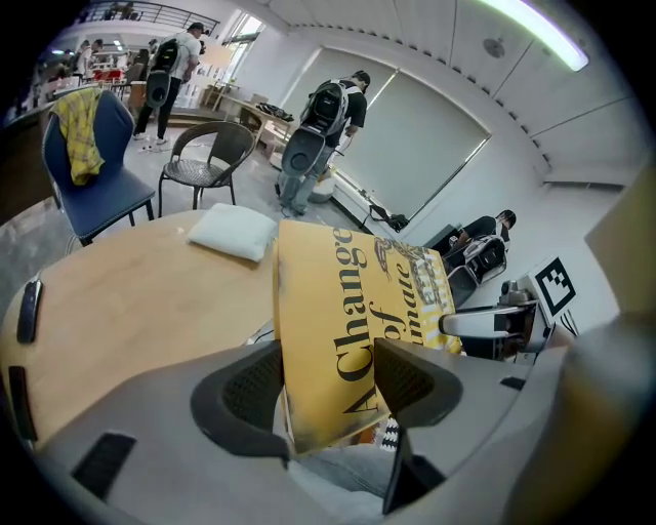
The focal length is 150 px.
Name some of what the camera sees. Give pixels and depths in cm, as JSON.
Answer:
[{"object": "book", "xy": [349, 318], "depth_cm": 9.9}]

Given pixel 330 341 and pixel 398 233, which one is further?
pixel 398 233

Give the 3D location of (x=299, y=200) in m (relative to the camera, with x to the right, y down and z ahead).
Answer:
(-0.305, -0.712, 1.612)

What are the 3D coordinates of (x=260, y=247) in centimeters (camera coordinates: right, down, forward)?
(-21.2, -5.6, 46.8)

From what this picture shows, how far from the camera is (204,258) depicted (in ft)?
1.265

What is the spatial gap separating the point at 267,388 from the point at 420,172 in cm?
272.8

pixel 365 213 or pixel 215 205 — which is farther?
pixel 365 213

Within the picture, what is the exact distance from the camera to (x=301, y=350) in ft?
0.272

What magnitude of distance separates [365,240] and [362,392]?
111 mm

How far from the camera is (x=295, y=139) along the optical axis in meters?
1.101

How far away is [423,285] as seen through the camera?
0.134 m

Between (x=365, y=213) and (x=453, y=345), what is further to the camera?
(x=365, y=213)

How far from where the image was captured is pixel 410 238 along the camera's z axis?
7.153ft

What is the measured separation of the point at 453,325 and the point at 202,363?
0.708ft

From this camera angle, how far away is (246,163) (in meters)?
1.881

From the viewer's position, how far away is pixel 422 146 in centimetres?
172.6

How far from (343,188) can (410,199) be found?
107.7cm

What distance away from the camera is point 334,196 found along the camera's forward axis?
2.486m
